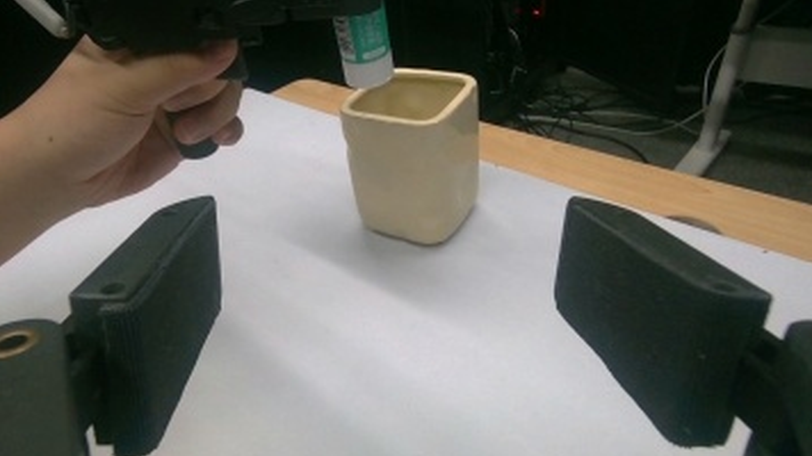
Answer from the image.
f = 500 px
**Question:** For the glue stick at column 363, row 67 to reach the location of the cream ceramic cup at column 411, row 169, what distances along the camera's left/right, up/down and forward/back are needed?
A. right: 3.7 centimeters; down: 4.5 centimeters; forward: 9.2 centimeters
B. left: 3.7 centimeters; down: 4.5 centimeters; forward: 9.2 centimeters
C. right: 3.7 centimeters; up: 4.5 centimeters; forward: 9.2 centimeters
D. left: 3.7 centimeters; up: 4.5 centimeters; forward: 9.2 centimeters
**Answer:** A

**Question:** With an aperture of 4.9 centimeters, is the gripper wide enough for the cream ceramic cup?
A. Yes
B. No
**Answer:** B

